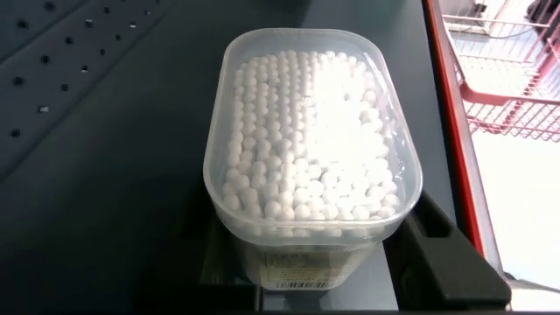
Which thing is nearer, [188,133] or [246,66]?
[246,66]

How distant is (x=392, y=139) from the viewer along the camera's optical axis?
3.38 inches

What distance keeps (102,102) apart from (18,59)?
5.6 cm

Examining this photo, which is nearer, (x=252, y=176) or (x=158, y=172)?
(x=252, y=176)

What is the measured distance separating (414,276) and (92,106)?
25.1cm

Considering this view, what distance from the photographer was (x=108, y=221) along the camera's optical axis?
17.1cm

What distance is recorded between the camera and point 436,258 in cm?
6.8

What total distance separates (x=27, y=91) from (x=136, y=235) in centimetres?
13.1

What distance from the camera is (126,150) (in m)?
0.203

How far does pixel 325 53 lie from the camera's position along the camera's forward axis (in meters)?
0.104

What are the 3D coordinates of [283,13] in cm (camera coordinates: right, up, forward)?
(0.6, 16.9, 32.3)

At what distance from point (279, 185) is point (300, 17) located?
0.974 ft

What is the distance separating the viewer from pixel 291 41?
0.343ft

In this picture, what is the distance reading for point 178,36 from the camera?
0.292 m

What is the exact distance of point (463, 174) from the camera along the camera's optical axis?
0.188 meters

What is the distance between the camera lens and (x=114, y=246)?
0.163 metres

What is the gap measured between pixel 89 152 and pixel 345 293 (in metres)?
0.193

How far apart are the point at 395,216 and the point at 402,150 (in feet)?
0.069

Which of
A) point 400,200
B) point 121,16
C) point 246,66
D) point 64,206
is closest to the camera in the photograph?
point 400,200

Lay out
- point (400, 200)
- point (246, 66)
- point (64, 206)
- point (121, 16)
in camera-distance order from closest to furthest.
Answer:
point (400, 200)
point (246, 66)
point (64, 206)
point (121, 16)

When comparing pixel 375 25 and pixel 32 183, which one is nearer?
pixel 32 183

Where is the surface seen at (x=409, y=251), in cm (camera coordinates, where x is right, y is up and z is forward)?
(3.4, -2.4, 7.5)

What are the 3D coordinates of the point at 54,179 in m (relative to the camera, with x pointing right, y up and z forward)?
(-0.149, -0.012, 0.189)
